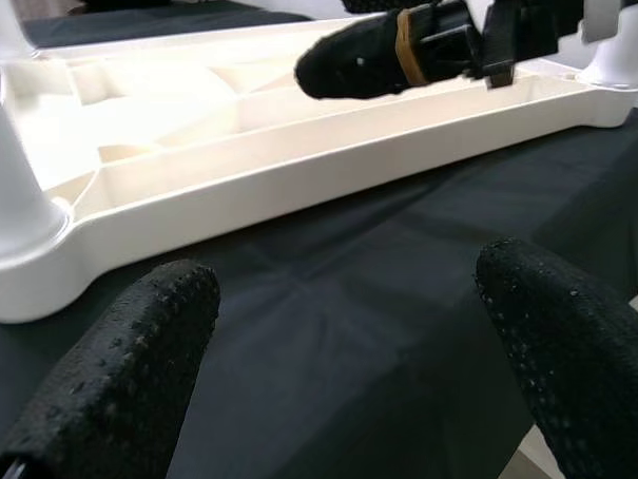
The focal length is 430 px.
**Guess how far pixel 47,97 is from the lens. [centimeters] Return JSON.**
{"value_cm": 35.9}

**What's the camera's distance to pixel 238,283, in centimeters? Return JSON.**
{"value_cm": 20.1}

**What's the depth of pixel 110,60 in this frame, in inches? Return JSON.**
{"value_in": 15.4}

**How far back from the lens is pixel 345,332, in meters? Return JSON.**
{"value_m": 0.182}

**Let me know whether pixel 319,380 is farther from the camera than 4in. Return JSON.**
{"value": true}

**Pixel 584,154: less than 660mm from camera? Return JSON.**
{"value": true}

